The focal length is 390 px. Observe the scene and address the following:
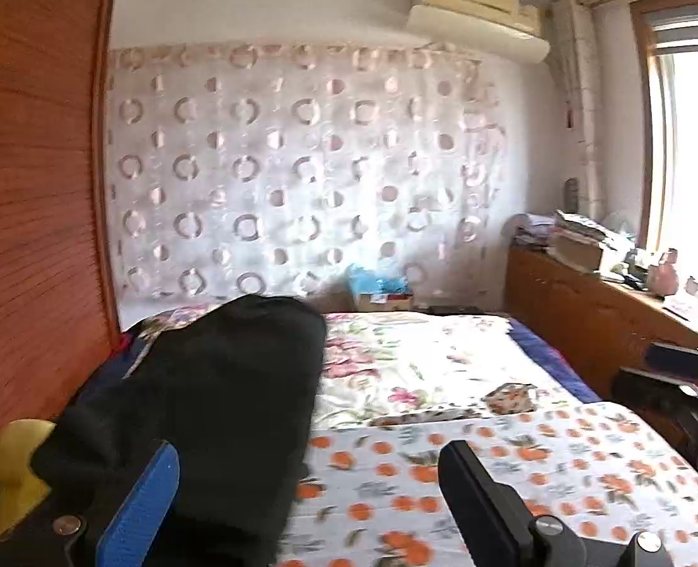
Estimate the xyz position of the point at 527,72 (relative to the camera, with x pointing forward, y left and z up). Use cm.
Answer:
(195.0, -110.1, 132.1)

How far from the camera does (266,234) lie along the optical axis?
1.960 metres

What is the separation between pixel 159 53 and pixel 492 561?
2.212 m

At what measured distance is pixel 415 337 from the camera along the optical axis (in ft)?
4.325

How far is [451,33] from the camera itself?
1746 mm

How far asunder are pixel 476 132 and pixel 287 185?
108.9 centimetres

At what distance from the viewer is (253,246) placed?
77.07 inches

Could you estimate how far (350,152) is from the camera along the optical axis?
193.9 centimetres

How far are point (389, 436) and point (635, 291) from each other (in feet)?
5.360

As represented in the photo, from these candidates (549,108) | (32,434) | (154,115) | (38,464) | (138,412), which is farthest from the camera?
(549,108)

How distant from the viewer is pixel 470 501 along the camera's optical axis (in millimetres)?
86

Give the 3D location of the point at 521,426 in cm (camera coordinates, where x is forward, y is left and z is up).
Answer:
(41.1, -21.1, -16.1)

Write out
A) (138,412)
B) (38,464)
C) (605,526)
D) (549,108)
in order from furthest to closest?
(549,108), (605,526), (138,412), (38,464)

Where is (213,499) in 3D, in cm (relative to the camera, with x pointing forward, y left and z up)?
(18.0, 7.3, -11.6)

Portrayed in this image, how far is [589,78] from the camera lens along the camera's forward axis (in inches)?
65.32

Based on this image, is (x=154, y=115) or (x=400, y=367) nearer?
(x=400, y=367)

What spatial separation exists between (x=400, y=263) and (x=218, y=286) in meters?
0.984

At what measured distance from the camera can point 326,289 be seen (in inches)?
82.62

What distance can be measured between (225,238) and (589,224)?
181.7cm

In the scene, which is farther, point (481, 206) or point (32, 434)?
point (481, 206)

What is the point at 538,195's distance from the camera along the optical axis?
2.171 m

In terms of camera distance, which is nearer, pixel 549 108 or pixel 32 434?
pixel 32 434

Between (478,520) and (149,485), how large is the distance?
0.282ft
